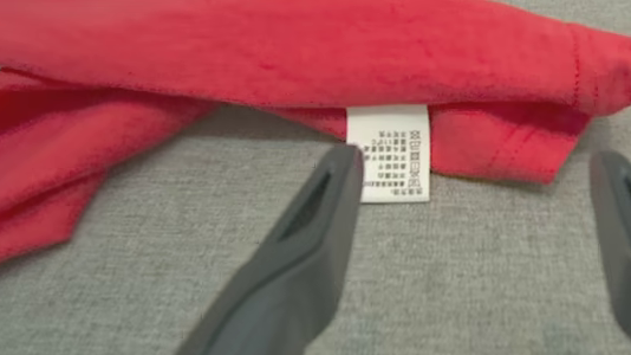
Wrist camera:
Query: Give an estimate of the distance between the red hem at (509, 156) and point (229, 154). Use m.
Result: 0.091 m
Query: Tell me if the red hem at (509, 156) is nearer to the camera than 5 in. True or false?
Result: false
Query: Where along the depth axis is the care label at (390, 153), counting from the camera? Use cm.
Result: 17.4 cm
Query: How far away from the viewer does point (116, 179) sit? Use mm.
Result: 203 mm
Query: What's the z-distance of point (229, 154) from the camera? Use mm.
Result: 200 mm
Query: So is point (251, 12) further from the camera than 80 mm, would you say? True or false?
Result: true
